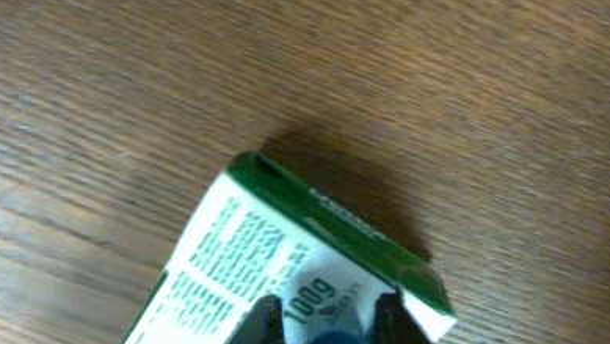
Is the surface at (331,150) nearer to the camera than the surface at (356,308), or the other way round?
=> the surface at (356,308)
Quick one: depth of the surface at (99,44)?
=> approx. 4.8in
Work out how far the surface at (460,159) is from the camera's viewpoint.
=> approx. 4.7in
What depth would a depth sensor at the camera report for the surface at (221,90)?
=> approx. 4.8in
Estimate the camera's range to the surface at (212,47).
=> approx. 4.7in
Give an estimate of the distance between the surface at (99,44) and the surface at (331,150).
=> approx. 2.4in
